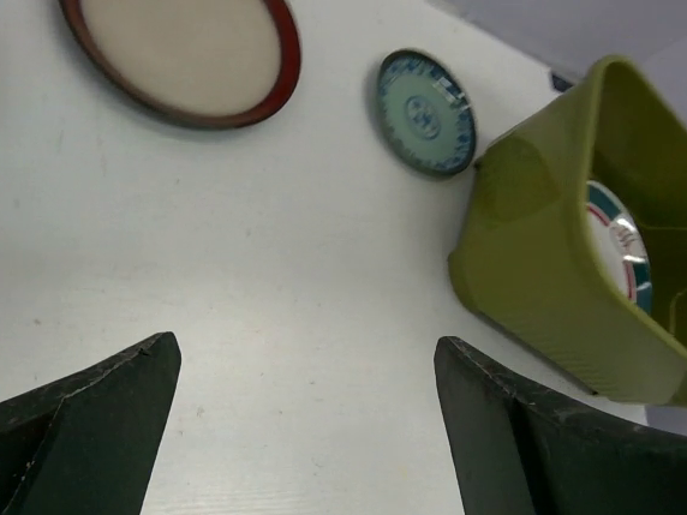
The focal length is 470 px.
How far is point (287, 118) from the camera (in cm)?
44.5
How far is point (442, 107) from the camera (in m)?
0.56
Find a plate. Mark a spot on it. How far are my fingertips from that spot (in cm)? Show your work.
Where the fingertips would meet: pixel (304, 345), depth ≈ 14.9 cm
Plate: pixel (422, 105), depth ≈ 54.2 cm
Forward = object depth - fingertip depth = 54.2 - 14.9 = 39.3 cm
Right of the fingertips ≈ 12.2 cm
Down from the fingertips ≈ -23.3 cm
Straight-line distance = √(forward² + right² + down²) = √(39.3² + 12.2² + (-23.3)²) = 47.3 cm
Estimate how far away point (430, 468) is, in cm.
45.0
